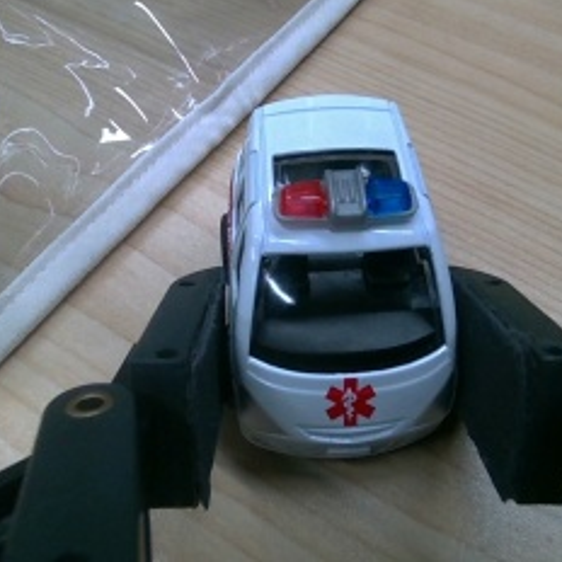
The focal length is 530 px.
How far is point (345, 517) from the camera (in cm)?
9.6
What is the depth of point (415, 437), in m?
0.092
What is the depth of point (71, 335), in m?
0.115
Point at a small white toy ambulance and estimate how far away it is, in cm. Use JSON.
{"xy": [337, 282], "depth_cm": 8.3}
